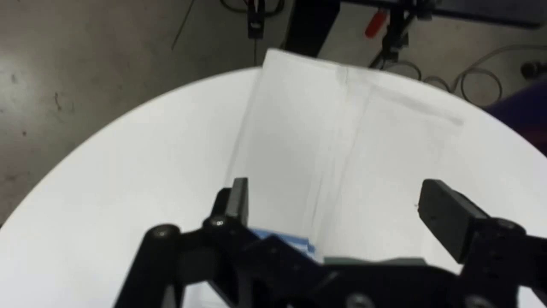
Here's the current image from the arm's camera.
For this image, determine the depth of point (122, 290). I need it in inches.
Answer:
3.3 in.
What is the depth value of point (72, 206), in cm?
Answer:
38.8 cm.
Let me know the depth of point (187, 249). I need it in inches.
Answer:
4.2 in.
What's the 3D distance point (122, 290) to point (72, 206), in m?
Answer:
0.370 m.
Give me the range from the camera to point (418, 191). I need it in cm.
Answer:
42.3 cm.
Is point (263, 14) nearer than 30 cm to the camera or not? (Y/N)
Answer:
N.
